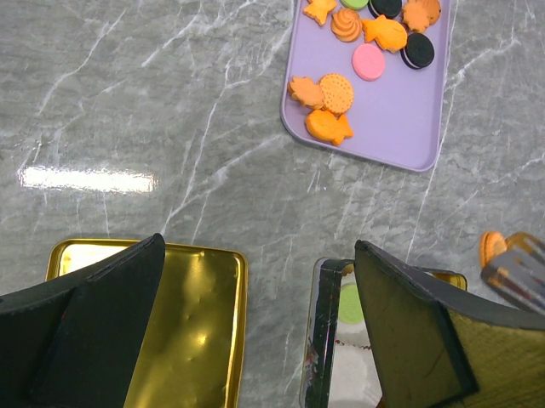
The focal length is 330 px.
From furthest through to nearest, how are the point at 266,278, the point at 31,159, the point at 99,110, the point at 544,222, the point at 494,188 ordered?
the point at 544,222
the point at 494,188
the point at 266,278
the point at 99,110
the point at 31,159

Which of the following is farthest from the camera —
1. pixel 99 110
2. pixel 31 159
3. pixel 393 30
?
pixel 393 30

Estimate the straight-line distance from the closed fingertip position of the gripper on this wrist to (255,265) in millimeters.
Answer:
206

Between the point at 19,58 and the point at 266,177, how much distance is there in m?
0.249

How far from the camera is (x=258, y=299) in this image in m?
0.350

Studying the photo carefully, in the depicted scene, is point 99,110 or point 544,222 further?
point 544,222

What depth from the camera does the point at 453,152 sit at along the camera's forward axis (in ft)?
1.502

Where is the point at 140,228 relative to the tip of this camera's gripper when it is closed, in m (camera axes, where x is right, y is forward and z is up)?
(-0.117, 0.165, -0.003)

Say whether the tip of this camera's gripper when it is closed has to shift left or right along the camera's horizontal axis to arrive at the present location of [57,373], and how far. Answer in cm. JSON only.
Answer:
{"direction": "left", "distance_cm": 4.4}

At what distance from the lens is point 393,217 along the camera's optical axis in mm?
416

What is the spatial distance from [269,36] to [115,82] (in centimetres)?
17.4

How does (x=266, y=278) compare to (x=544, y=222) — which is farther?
(x=544, y=222)

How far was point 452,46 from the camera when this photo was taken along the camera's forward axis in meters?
0.471

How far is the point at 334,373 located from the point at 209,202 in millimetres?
234

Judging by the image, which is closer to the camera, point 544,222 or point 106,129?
point 106,129

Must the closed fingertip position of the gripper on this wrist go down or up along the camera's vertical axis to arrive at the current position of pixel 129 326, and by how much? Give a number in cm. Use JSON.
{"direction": "down", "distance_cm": 2.4}

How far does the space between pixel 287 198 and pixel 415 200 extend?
18.1 cm

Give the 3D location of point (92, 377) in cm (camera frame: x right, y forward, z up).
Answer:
(-5.0, 9.1, -4.8)

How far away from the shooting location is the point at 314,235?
0.376 m

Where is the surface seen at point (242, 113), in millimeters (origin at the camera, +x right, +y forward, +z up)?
(-31, 357, 99)

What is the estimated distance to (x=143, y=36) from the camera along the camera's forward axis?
0.327 meters

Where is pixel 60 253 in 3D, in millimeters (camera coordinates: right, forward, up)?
(-183, 286, -41)

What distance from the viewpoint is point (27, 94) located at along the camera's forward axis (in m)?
0.290

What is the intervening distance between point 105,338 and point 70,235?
23.5 centimetres

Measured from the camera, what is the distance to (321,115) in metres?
0.368

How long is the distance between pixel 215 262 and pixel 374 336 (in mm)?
232

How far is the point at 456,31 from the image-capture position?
1.560 ft
